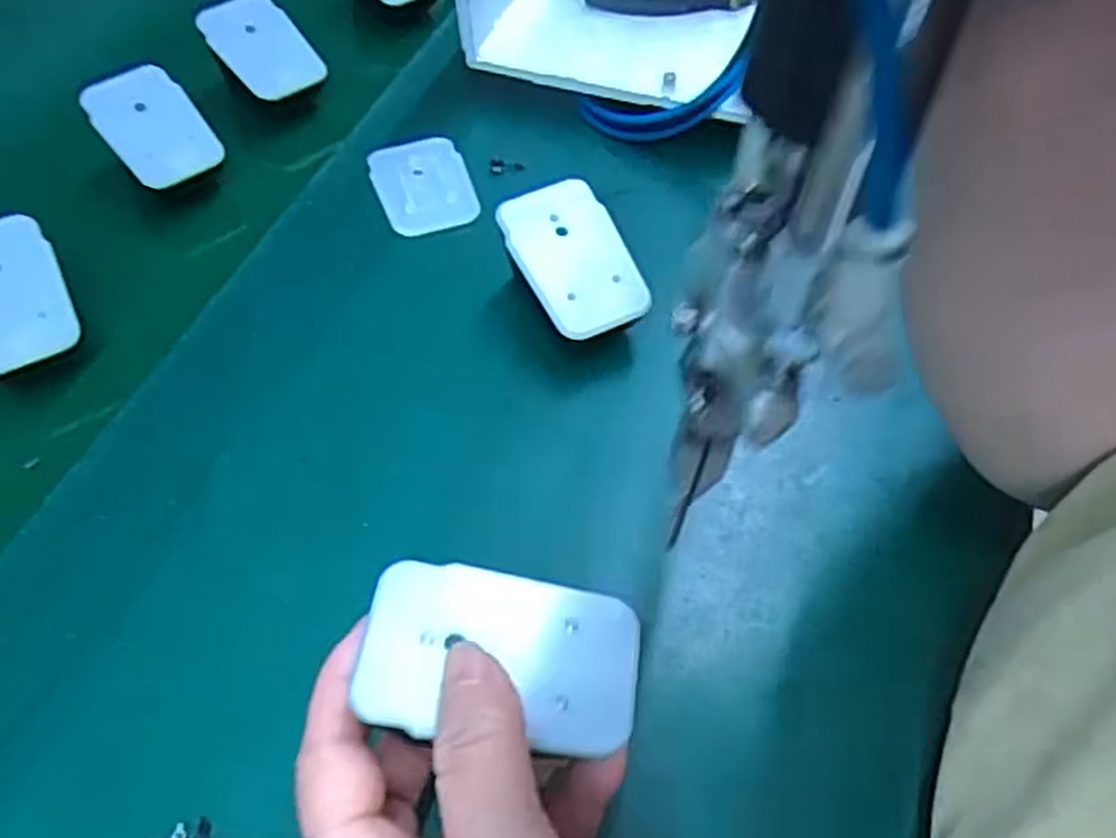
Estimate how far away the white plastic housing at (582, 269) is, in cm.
37.5
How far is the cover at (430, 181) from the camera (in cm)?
45.5
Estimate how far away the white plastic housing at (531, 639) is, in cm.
23.2
